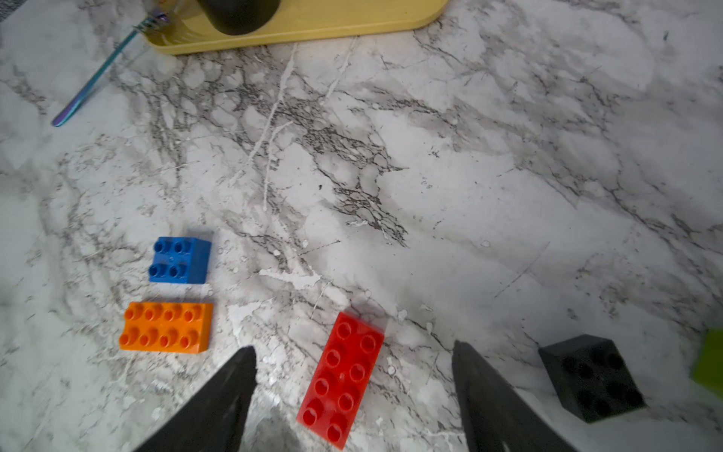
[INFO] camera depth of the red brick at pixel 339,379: 6in
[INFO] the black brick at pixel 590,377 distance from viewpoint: 5in
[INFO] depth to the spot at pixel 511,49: 8in
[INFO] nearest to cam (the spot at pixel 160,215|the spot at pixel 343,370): the spot at pixel 343,370
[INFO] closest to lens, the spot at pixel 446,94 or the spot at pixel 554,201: the spot at pixel 554,201
